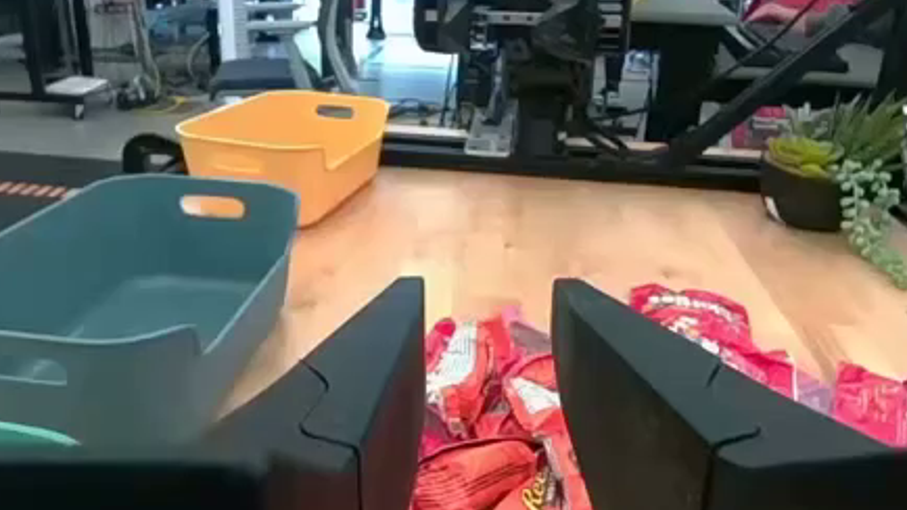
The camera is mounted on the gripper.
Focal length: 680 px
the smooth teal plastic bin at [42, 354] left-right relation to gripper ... left
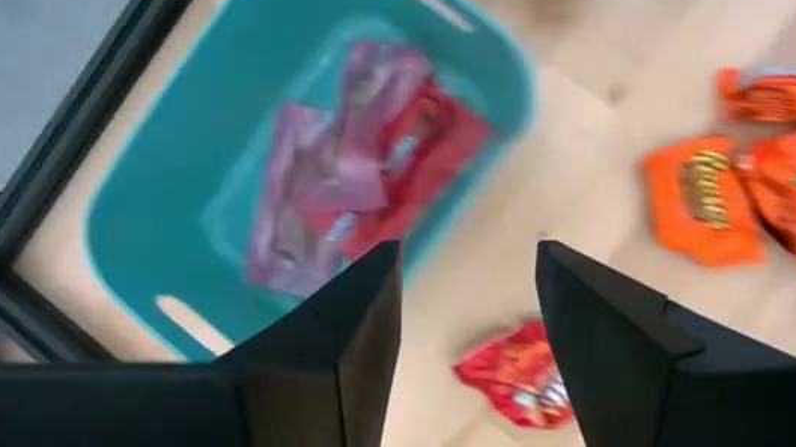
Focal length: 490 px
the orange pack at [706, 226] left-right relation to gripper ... right
